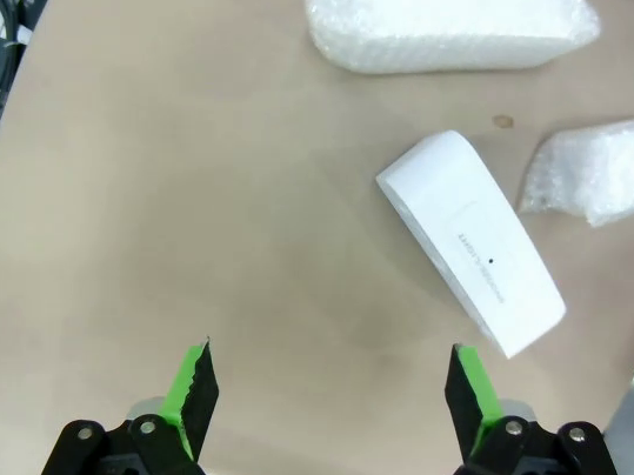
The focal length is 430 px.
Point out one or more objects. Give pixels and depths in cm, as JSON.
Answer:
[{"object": "bare clock", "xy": [472, 240], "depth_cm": 21.4}]

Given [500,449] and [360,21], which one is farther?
[360,21]

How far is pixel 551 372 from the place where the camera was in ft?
1.00

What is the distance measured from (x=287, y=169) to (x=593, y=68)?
254 millimetres

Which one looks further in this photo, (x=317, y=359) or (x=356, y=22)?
(x=317, y=359)

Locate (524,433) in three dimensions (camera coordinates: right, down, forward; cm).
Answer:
(5.0, 4.8, 8.8)

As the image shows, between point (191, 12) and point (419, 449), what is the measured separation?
372mm

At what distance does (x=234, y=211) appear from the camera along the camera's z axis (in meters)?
0.28

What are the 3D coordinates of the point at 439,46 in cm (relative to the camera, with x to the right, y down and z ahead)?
(6.5, -10.1, 20.5)

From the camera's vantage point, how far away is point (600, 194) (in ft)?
0.69

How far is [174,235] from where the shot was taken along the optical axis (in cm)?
28.0

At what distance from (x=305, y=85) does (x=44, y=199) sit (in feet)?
0.68

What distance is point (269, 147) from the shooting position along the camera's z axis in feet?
0.90

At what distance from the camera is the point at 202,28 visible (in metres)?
0.26

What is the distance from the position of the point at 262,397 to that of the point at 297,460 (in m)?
0.06

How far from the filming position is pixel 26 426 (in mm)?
301

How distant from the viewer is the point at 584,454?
0.08 meters
